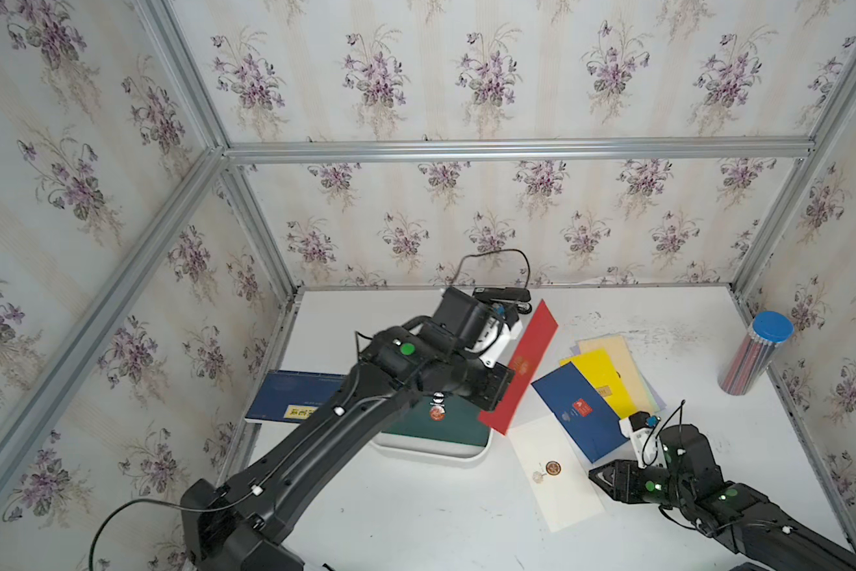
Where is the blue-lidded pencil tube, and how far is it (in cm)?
(745, 364), 95.3 cm
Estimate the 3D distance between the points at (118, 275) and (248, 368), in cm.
42.8
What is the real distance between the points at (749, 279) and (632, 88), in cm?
60.6
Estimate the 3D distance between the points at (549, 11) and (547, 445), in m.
0.79
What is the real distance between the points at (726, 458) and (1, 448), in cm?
109.2
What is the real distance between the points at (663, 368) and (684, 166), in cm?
44.9
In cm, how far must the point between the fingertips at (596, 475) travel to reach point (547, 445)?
13.1
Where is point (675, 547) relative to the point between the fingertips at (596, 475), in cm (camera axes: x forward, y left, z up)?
-2.0, -13.4, -12.0
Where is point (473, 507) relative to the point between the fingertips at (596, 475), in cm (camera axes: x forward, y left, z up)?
2.2, 22.1, -6.5
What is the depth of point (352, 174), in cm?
103.6
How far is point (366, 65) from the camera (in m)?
0.87
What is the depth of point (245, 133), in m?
0.95
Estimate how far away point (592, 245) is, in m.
1.20
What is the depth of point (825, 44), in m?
0.85
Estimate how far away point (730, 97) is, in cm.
92.5
